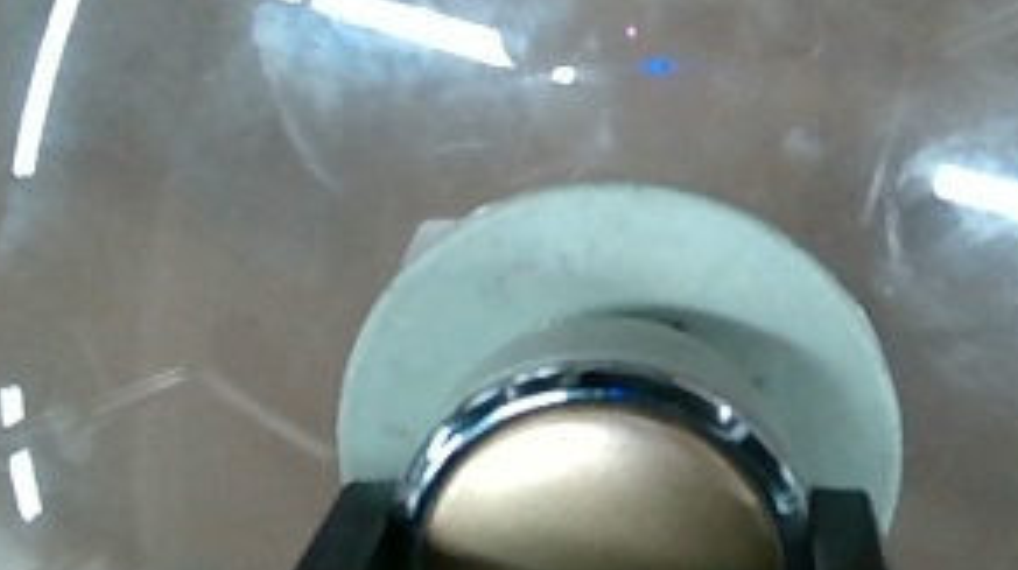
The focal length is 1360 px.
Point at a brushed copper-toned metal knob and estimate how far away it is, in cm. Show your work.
Pixel: (596, 550)
Edge pixels: (404, 554), (809, 554)
Span in pixels = 809 - 404 = 405 px
Real span ≈ 4.3 cm
Depth = focal length · real span / span in pixels = 1360 · 4.3 / 405 = 14.4 cm
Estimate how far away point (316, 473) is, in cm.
26.3
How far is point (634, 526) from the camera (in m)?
0.143
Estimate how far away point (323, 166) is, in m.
0.250
